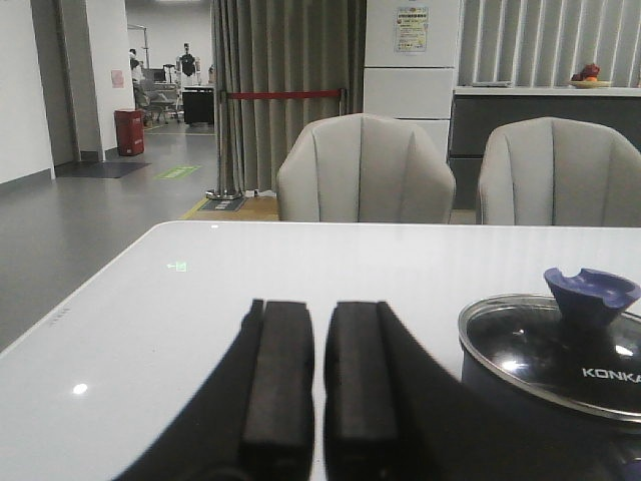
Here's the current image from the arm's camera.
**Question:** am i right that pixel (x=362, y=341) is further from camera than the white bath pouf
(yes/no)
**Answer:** This image doesn't seem to have a white bath pouf in it.

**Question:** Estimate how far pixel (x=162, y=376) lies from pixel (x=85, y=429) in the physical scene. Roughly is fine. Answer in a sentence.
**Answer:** The distance is about 0.08 m.

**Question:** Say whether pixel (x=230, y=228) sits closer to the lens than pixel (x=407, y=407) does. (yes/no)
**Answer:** no

